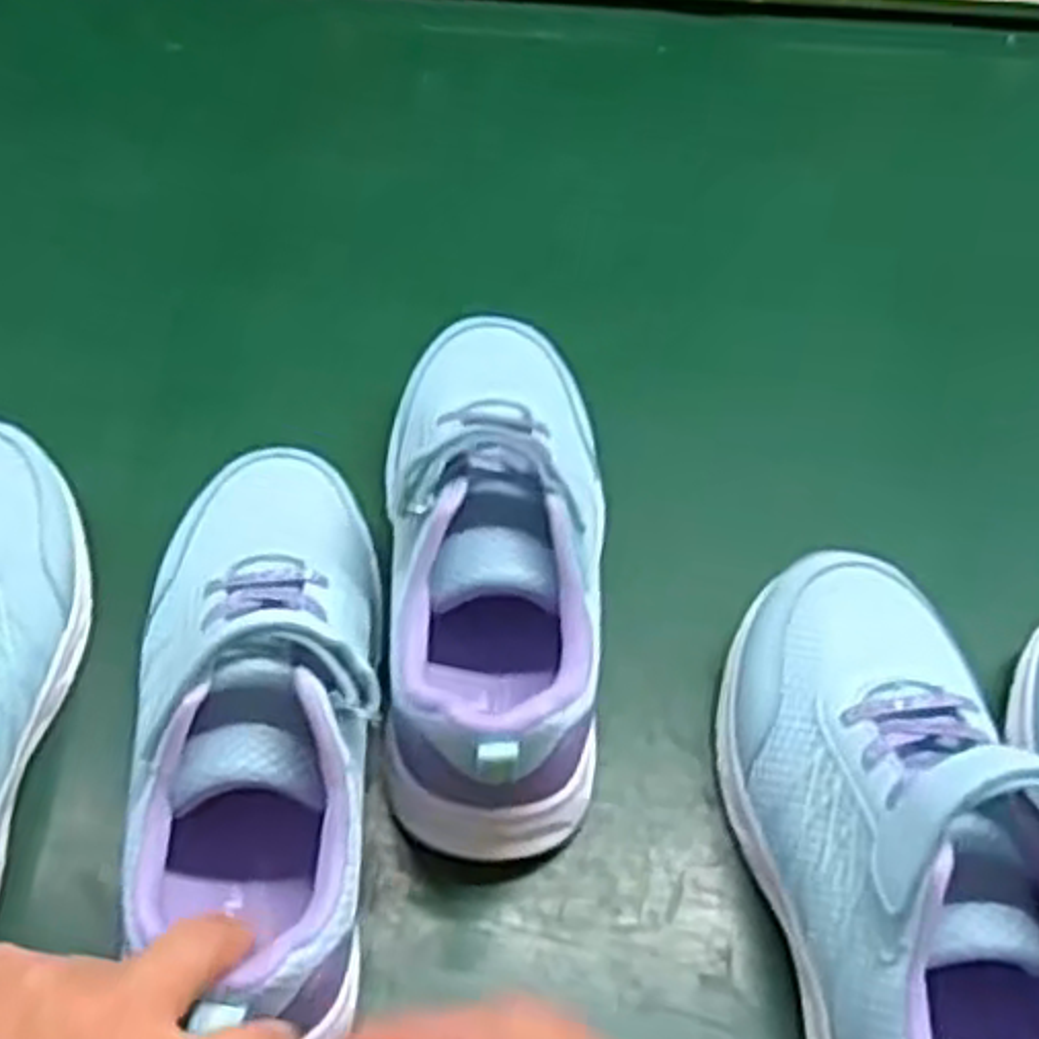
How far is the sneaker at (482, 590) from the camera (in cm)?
50.0
